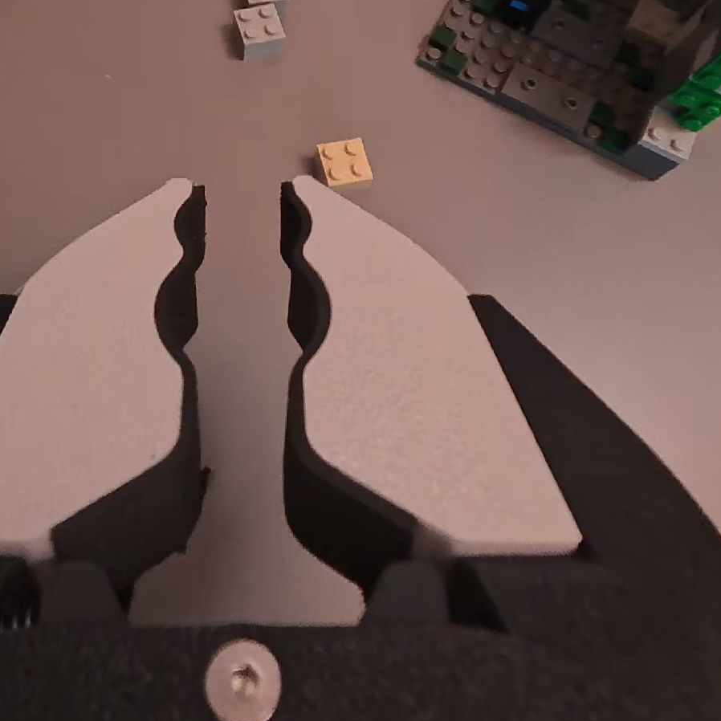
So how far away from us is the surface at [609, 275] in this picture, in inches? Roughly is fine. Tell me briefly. 9 in.
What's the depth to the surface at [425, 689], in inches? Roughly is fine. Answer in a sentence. It's 2 in away.
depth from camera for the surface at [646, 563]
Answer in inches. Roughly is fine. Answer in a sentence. I'd estimate 3 in.
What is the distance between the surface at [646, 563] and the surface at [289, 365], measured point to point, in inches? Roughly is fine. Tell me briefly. Roughly 6 in.
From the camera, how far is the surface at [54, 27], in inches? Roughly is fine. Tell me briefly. Roughly 8 in from the viewpoint.
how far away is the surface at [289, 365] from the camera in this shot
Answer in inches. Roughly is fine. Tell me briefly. Close to 8 in.
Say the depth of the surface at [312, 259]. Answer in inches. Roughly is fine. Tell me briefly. Looks like 4 in.
